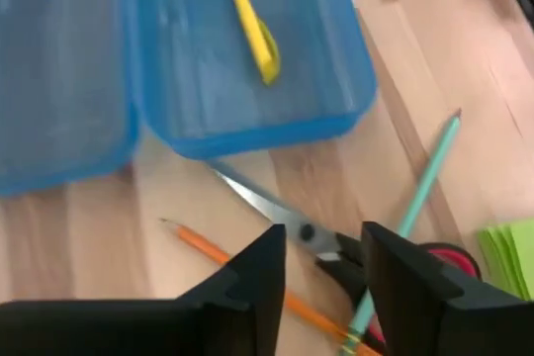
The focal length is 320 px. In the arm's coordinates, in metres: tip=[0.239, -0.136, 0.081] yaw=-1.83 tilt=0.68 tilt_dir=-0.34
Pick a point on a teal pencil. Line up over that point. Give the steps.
Teal pencil: pixel (362, 319)
Spot straight below the gripper: (301, 261)
Error right in the picture ≈ 0.033 m
Error up in the picture ≈ -0.034 m
Picture right, in the arm's axes = (cos(yaw), sin(yaw)) = (cos(-1.83), sin(-1.83)) = (-0.256, -0.967)
Picture up, in the arm's axes = (-sin(yaw), cos(yaw)) = (0.967, -0.256)
Move = error right × picture right + error up × picture up = 0.033 × (-0.256, -0.967) + (-0.034) × (0.967, -0.256) = (-0.041, -0.023) m
Target = tip + move = (0.239, -0.136) + (-0.041, -0.023) = (0.198, -0.159) m
Distance to move = √((-0.041)² + (-0.023)²) = 0.047 m
Already lined up (within 0.02 m)? 0.047 ≥ 0.02, so no
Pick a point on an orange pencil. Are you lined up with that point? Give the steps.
Orange pencil: pixel (188, 235)
Spot straight below the gripper: (301, 261)
Error right in the picture ≈ -0.070 m
Error up in the picture ≈ 0.015 m
Picture right, in the arm's axes = (cos(yaw), sin(yaw)) = (cos(-1.83), sin(-1.83)) = (-0.256, -0.967)
Picture up, in the arm's axes = (-sin(yaw), cos(yaw)) = (0.967, -0.256)
Move = error right × picture right + error up × picture up = -0.070 × (-0.256, -0.967) + 0.015 × (0.967, -0.256) = (0.032, 0.064) m
Target = tip + move = (0.239, -0.136) + (0.032, 0.064) = (0.271, -0.072) m
Distance to move = √(0.032² + 0.064²) = 0.072 m
Lined up (within 0.02 m)? 0.072 ≥ 0.02, so no
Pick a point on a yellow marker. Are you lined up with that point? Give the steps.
Yellow marker: pixel (261, 40)
Spot straight below the gripper: (301, 261)
Error right in the picture ≈ -0.029 m
Error up in the picture ≈ 0.152 m
Picture right, in the arm's axes = (cos(yaw), sin(yaw)) = (cos(-1.83), sin(-1.83)) = (-0.256, -0.967)
Picture up, in the arm's axes = (-sin(yaw), cos(yaw)) = (0.967, -0.256)
Move = error right × picture right + error up × picture up = -0.029 × (-0.256, -0.967) + 0.152 × (0.967, -0.256) = (0.154, -0.011) m
Target = tip + move = (0.239, -0.136) + (0.154, -0.011) = (0.393, -0.147) m
Distance to move = √(0.154² + (-0.011)²) = 0.154 m
Lined up (within 0.02 m)? 0.154 ≥ 0.02, so no
